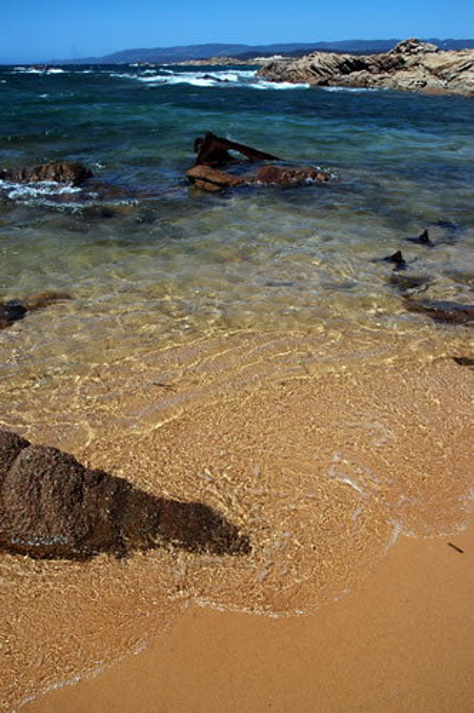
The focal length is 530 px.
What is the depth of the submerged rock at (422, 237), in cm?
781.2
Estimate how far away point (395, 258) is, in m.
6.992
